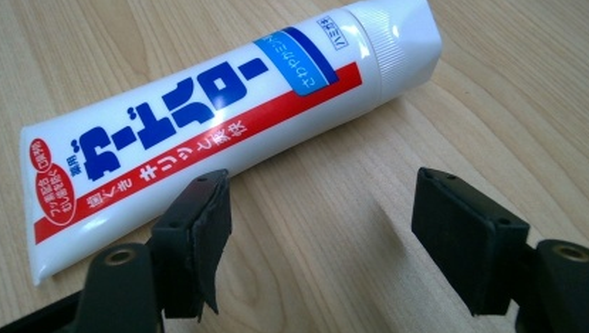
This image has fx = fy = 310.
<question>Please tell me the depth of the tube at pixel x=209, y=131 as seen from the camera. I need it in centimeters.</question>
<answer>10.2 centimeters</answer>
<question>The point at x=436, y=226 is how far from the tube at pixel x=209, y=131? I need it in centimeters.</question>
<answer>7.4 centimeters</answer>
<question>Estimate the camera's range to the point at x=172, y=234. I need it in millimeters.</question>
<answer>62 millimeters</answer>
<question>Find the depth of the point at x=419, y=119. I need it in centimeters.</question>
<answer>13.4 centimeters</answer>
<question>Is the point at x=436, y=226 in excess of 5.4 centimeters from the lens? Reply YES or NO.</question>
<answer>YES</answer>
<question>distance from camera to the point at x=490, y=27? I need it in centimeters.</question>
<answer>15.4 centimeters</answer>
